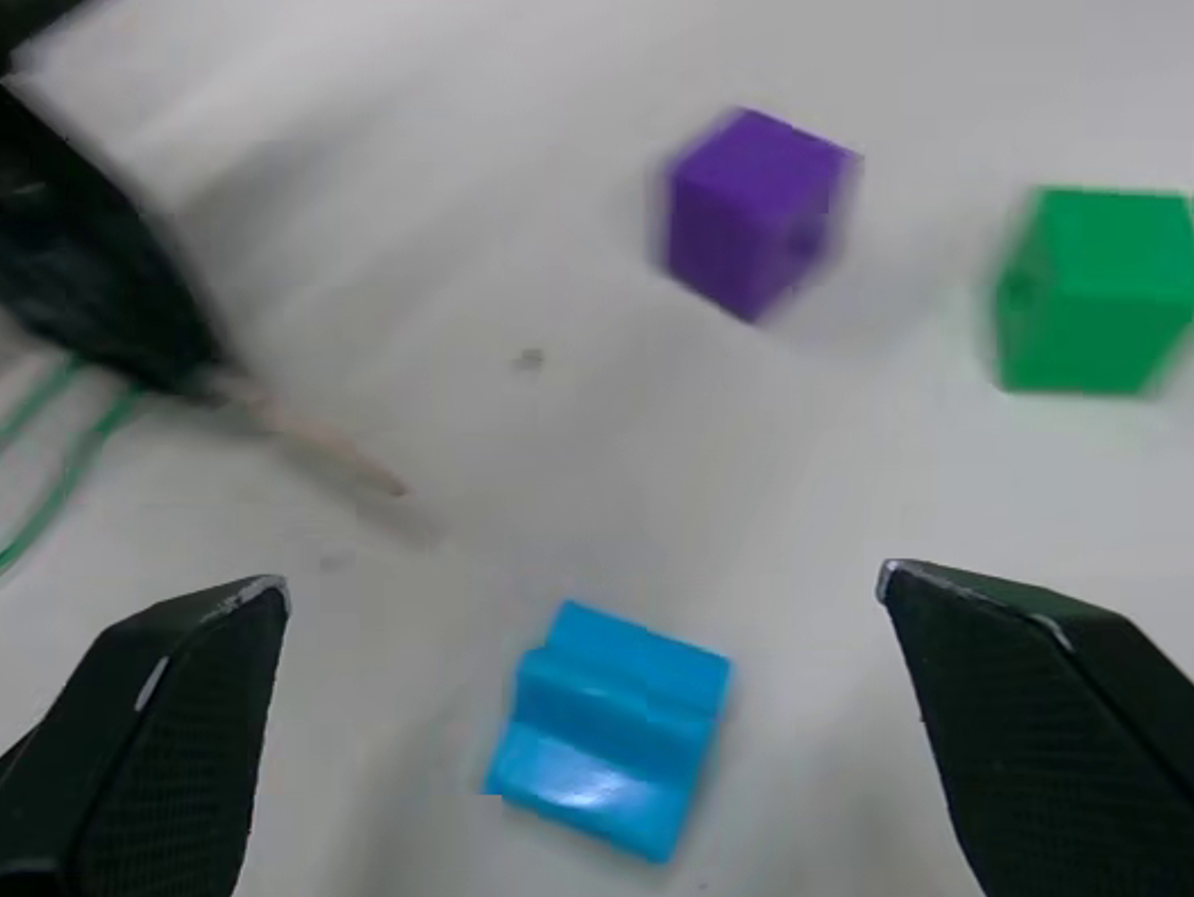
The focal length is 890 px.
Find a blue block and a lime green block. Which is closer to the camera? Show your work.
Blue block: at (604, 743), depth ≈ 13.1 cm
Lime green block: at (1104, 284), depth ≈ 15.4 cm
Compare the depths: 13.1 < 15.4
Answer: blue block
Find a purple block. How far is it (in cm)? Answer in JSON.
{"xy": [757, 187], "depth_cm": 17.6}
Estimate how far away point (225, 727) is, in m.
0.083
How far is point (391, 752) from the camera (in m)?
0.151
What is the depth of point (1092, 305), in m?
0.156
